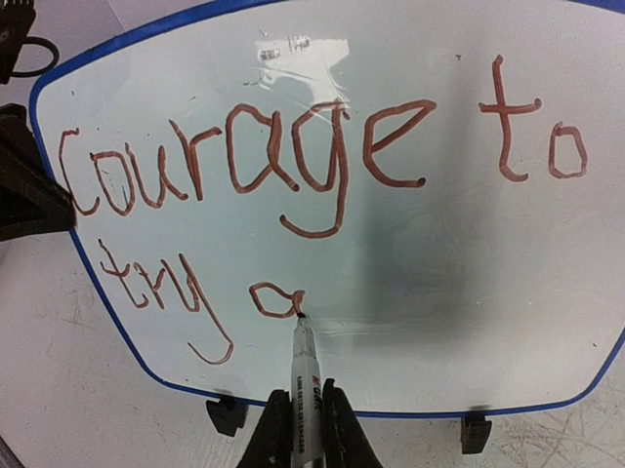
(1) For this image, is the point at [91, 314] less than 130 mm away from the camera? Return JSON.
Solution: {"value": false}
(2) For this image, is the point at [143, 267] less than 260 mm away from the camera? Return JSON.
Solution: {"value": true}
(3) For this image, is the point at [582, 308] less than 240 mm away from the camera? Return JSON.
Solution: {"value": true}
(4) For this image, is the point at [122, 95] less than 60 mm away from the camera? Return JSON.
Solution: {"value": false}
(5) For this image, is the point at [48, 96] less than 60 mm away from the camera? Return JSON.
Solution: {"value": false}
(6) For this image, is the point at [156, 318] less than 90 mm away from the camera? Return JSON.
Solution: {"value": false}
